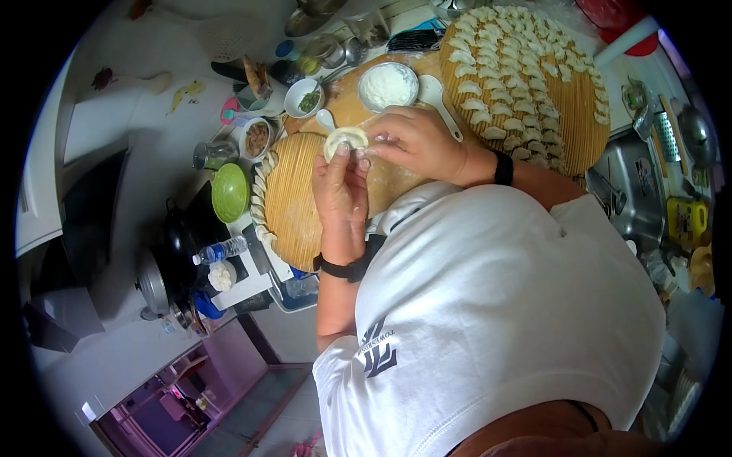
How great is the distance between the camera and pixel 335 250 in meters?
0.329

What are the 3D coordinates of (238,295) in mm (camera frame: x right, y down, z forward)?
(-577, 213, 865)

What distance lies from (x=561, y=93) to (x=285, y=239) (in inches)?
35.52

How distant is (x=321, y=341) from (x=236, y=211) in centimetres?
58.7

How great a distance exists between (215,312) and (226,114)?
947 mm

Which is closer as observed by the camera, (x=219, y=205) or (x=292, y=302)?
(x=219, y=205)

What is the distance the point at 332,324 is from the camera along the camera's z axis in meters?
0.363

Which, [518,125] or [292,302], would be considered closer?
[518,125]

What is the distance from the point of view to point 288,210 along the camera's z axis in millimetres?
649

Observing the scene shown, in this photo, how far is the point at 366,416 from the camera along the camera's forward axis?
0.553 feet

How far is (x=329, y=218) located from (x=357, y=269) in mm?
89

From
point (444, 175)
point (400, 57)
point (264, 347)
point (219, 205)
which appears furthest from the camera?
point (264, 347)

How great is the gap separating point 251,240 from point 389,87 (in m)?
0.687

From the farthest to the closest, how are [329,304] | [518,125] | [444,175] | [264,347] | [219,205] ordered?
[264,347], [219,205], [518,125], [329,304], [444,175]

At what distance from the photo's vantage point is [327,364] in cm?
28.8

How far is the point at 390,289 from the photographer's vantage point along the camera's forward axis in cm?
24.2

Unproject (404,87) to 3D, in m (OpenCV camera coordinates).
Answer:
(0.071, -0.369, 0.456)

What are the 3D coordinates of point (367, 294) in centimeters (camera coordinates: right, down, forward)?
(-0.8, 5.8, 27.4)

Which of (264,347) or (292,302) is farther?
(264,347)

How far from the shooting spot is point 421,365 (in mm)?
169

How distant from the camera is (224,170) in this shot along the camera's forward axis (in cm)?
65.4

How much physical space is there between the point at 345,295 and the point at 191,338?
1495 mm

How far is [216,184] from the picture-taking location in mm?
682
